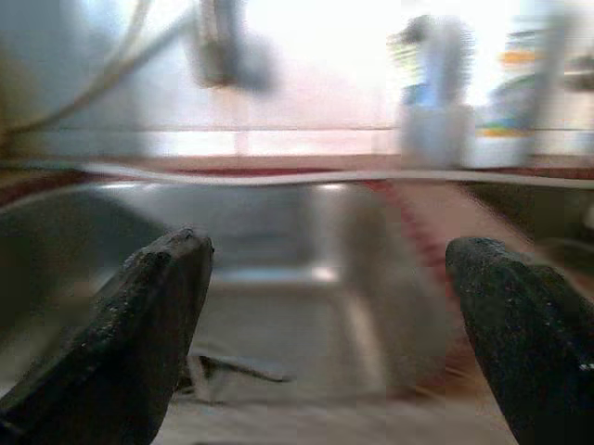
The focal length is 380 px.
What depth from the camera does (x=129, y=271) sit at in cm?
7.2

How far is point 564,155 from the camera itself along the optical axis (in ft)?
1.686

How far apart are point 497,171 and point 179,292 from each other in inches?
18.21

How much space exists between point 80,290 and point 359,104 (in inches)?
16.68

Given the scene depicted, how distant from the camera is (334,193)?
430 mm

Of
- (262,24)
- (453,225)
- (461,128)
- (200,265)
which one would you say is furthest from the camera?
(262,24)

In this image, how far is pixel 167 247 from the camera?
0.082m

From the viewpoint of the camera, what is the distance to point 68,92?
0.480 meters

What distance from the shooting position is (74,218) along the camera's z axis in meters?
0.434

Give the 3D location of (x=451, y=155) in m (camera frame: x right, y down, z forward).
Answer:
(0.175, -0.071, 0.418)

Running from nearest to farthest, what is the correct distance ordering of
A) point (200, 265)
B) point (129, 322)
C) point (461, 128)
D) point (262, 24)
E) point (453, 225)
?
point (129, 322), point (200, 265), point (453, 225), point (461, 128), point (262, 24)

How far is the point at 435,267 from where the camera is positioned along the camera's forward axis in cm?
25.3

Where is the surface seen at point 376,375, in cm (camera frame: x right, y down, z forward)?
(7.3, 14.2, 33.7)

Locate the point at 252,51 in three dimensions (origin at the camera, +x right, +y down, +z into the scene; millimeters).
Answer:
(-55, -210, 467)

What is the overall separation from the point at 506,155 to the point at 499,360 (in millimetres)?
435

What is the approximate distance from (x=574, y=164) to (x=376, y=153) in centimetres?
25.1

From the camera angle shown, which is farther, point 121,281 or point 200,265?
point 200,265

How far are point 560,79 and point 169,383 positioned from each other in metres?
0.591

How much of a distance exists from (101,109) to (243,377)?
385mm

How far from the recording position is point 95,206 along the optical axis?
441 millimetres

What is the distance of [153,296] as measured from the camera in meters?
0.068

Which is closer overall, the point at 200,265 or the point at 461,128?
the point at 200,265

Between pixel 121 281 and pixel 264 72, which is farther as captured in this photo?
pixel 264 72
